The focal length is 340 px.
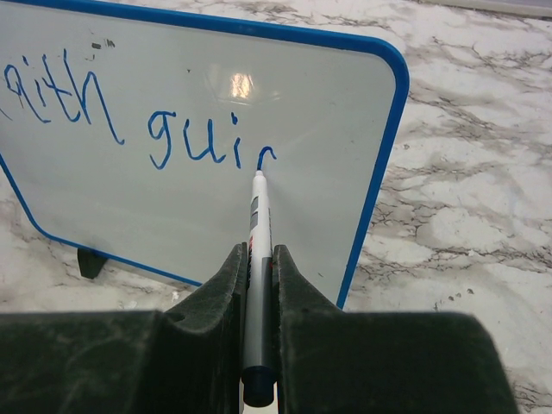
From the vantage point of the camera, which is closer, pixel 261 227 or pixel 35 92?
pixel 261 227

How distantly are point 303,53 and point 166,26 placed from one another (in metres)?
0.071

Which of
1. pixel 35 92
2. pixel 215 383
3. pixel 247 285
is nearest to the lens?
pixel 215 383

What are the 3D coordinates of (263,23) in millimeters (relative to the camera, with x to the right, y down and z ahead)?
(-7, -85, 154)

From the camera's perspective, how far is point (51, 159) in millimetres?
255

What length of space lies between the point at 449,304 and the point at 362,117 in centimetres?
21.0

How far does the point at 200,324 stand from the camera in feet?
0.234

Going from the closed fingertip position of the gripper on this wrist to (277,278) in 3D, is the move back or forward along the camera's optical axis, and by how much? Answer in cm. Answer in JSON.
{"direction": "back", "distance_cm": 3.8}

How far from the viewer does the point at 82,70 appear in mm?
198

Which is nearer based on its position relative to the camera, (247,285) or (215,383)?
(215,383)

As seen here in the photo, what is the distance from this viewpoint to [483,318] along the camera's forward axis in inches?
11.15

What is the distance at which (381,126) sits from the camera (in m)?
0.163

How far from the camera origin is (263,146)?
19.0cm

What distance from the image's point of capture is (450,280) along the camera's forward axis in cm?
30.1

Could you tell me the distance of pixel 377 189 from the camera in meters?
0.184

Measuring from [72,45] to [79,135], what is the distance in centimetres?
6.3

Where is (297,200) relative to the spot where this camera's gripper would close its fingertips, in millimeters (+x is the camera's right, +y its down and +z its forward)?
(17, -25, 57)

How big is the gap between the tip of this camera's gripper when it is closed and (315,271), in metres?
0.097

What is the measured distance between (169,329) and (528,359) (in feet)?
1.071

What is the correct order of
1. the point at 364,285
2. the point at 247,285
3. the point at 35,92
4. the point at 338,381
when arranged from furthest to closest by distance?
the point at 364,285 > the point at 35,92 > the point at 247,285 > the point at 338,381

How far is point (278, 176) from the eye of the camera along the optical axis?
0.200 metres

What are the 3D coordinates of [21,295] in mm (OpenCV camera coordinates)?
(-247, 83, 321)

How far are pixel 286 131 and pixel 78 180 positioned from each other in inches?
7.05

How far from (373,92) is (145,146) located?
0.474ft

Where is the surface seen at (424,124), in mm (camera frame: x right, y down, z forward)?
(170, -99, 390)

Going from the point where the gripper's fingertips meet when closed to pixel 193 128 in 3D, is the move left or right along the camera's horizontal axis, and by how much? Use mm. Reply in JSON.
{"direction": "left", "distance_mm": 44}

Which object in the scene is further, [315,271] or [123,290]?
[123,290]
